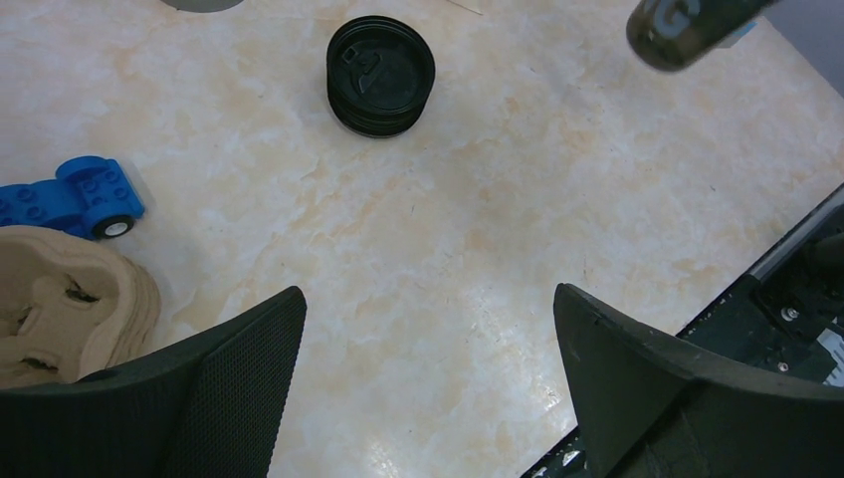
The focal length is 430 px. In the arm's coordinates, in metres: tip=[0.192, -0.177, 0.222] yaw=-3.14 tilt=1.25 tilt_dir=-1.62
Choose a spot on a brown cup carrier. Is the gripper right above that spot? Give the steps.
Brown cup carrier: pixel (80, 299)
Where the gripper would land: (381, 359)
Gap right in the image ≈ -0.206 m
Gap up in the image ≈ 0.028 m
Image right, in the arm's axes = (cos(yaw), sin(yaw)) = (cos(-3.14), sin(-3.14)) = (-1.000, -0.002)
Image up, in the arm's axes = (-sin(yaw), cos(yaw)) = (0.002, -1.000)
Move = gap right · image right + gap up · image up = -0.206 · (-1.000, -0.002) + 0.028 · (0.002, -1.000) = (0.206, -0.028) m
New position = tip + move = (0.192, -0.177) + (0.206, -0.028) = (0.398, -0.205) m
Distance to move = √(0.206² + (-0.028)²) = 0.208 m
Lined up (within 0.02 m)? 0.208 ≥ 0.02, so no
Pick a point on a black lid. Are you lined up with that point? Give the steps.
Black lid: pixel (379, 52)
Where the gripper would land: (381, 359)
Gap right in the image ≈ -0.019 m
Gap up in the image ≈ 0.253 m
Image right, in the arm's axes = (cos(yaw), sin(yaw)) = (cos(-3.14), sin(-3.14)) = (-1.000, -0.002)
Image up, in the arm's axes = (-sin(yaw), cos(yaw)) = (0.002, -1.000)
Move = gap right · image right + gap up · image up = -0.019 · (-1.000, -0.002) + 0.253 · (0.002, -1.000) = (0.020, -0.253) m
New position = tip + move = (0.192, -0.177) + (0.020, -0.253) = (0.212, -0.430) m
Distance to move = √(0.020² + (-0.253)²) = 0.254 m
Lined up (within 0.02 m)? 0.254 ≥ 0.02, so no
